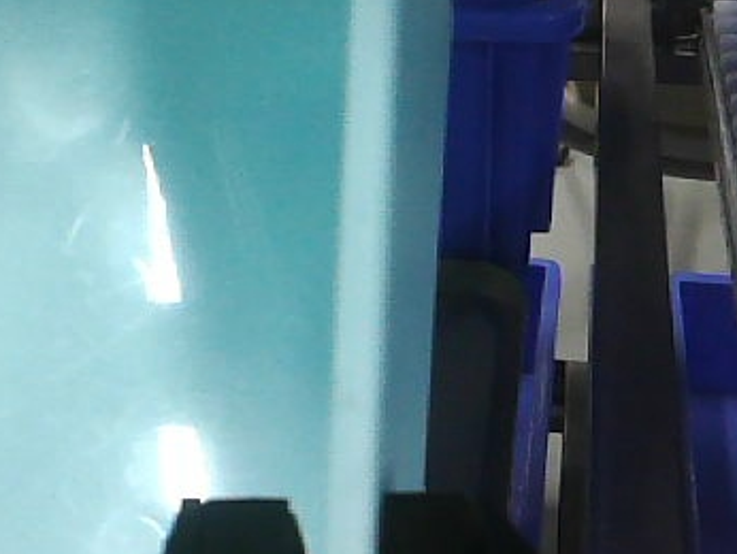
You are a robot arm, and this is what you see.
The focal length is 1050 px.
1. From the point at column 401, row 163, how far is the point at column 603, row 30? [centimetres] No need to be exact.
~74 centimetres
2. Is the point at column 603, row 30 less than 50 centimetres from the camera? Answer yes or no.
no
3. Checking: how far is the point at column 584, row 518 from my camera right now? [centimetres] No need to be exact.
~49 centimetres
